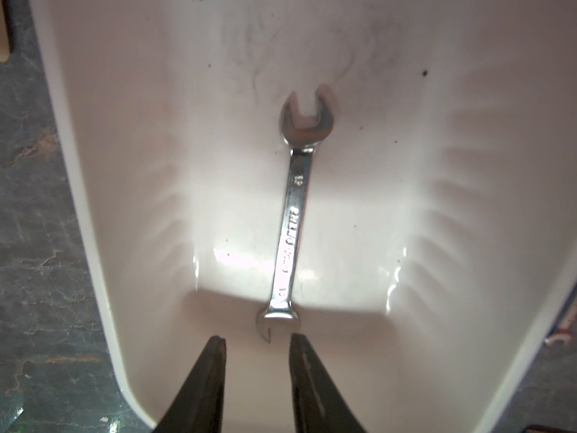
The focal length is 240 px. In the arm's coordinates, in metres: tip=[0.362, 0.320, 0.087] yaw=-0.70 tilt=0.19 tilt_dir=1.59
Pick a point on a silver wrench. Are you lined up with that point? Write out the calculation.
Silver wrench: at (292, 224)
Spot straight below the gripper: (268, 262)
Gap right in the picture ~ 0.014 m
Gap up in the picture ~ 0.025 m
Picture right, in the arm's axes = (cos(yaw), sin(yaw)) = (cos(-0.70), sin(-0.70)) = (0.765, -0.644)
Picture up, in the arm's axes = (-sin(yaw), cos(yaw)) = (0.644, 0.765)
Move = gap right * picture right + gap up * picture up = 0.014 * (0.765, -0.644) + 0.025 * (0.644, 0.765) = (0.027, 0.010) m
Target = tip + move = (0.362, 0.320) + (0.027, 0.010) = (0.389, 0.330) m
Distance to move = sqrt(0.027**2 + 0.010**2) = 0.029 m
Lined up (within 0.02 m)? 0.029 >= 0.02, so no
